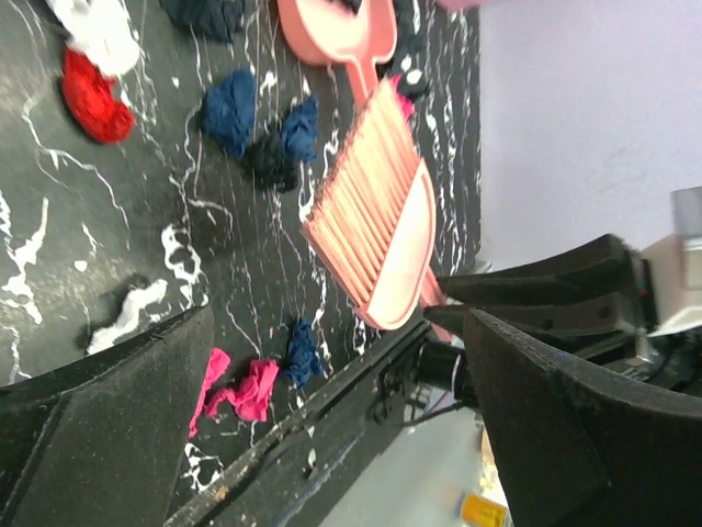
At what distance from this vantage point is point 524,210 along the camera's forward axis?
2.352ft

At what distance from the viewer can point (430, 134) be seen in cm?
55.4

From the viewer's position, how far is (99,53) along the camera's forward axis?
0.214 meters

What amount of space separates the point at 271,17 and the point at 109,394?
1.049 ft

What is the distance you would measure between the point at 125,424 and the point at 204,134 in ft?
0.780

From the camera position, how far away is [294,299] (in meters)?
0.383

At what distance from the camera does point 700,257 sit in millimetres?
204

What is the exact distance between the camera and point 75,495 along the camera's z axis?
0.244ft

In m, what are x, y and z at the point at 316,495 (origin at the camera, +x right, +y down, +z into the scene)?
(-0.028, 0.241, 0.449)

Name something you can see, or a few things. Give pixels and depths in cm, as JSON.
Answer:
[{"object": "pink dustpan", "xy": [335, 27], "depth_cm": 37.8}, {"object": "red scrap", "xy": [93, 99], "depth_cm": 21.6}]

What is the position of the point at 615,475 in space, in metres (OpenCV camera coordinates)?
(0.043, 0.033, 0.067)

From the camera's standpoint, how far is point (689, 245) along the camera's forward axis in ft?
0.673

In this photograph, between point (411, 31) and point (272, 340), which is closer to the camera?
point (272, 340)

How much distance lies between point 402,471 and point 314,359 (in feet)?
1.076

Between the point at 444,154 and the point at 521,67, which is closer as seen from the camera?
the point at 444,154

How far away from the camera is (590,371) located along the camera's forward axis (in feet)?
0.297

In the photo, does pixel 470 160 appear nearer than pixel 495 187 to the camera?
Yes

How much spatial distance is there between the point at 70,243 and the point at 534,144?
2.143ft
